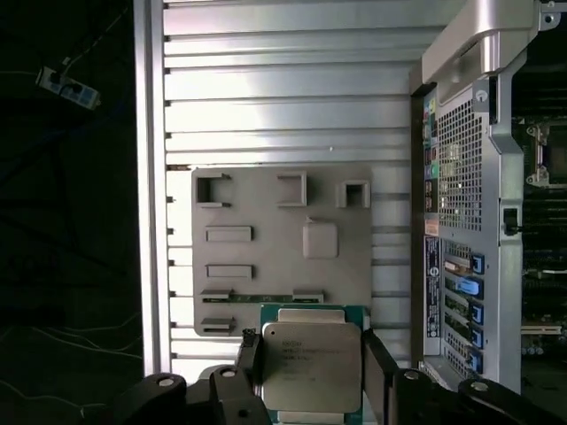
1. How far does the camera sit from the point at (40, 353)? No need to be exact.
133 centimeters
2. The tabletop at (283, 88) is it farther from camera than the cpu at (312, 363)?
yep
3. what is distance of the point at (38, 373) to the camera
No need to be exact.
134 centimeters
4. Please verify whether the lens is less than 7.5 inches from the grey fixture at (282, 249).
nope
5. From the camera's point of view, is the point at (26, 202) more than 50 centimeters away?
yep
